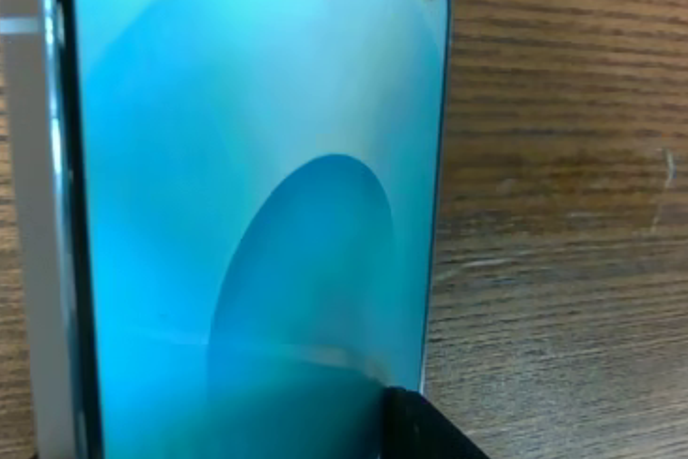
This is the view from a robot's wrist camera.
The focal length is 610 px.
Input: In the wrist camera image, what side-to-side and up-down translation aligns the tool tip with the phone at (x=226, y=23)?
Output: left: 4 millimeters, then up: 61 millimeters
